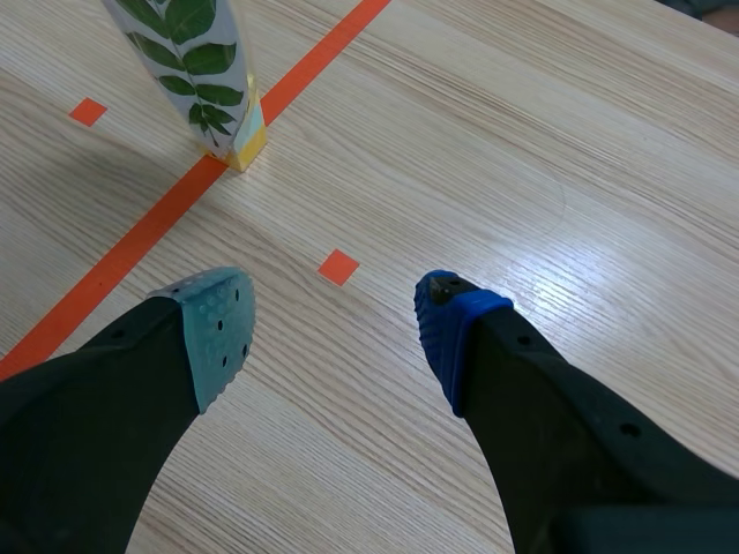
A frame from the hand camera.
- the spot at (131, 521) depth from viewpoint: 9cm
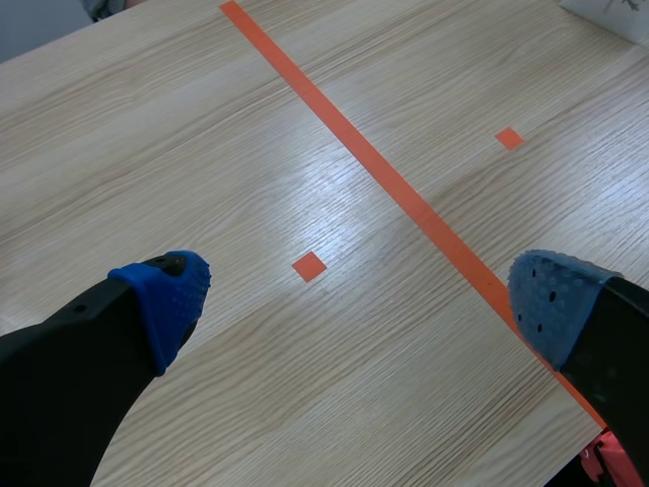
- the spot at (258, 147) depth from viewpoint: 36cm
